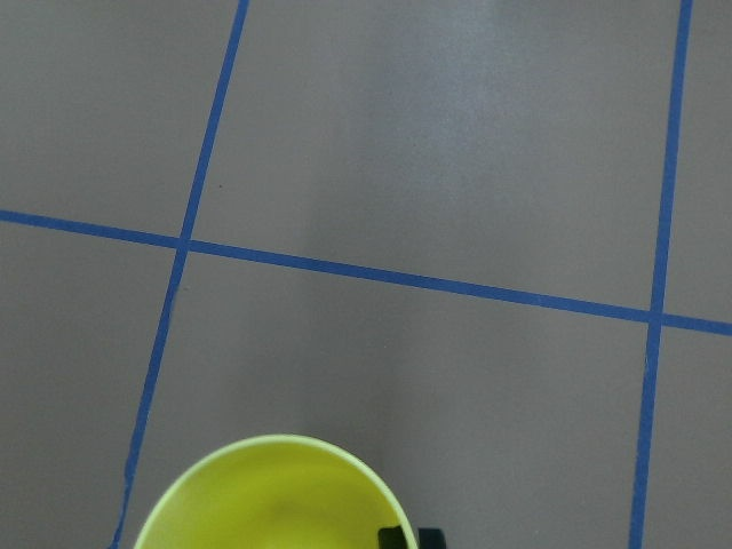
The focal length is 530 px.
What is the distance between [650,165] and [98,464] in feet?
1.741

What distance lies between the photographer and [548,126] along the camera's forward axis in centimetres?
46.2

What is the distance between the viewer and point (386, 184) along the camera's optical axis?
464 millimetres

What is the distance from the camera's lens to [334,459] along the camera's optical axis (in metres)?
0.189

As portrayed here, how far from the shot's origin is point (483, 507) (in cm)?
41.5

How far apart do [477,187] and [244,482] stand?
0.332 m

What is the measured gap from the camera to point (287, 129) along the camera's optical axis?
47.9 cm

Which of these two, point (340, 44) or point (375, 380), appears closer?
point (375, 380)

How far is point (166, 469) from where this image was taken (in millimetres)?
437

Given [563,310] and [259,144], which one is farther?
[259,144]

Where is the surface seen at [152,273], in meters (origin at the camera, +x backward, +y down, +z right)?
(-0.465, 0.001, -0.188)

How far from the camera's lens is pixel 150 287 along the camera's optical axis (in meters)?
0.464

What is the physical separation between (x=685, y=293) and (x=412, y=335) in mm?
226

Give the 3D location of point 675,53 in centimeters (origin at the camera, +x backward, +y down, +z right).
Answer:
(-46.5, -19.4, 27.3)

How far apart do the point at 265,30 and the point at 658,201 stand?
0.384 metres

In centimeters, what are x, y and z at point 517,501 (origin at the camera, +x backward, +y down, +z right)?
(-41.4, 18.0, 11.9)

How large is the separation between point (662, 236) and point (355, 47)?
12.46 inches

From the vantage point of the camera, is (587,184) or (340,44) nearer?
(587,184)

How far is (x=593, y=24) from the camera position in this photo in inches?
18.68

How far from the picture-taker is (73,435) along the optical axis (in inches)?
17.59

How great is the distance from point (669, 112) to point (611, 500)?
0.327 m
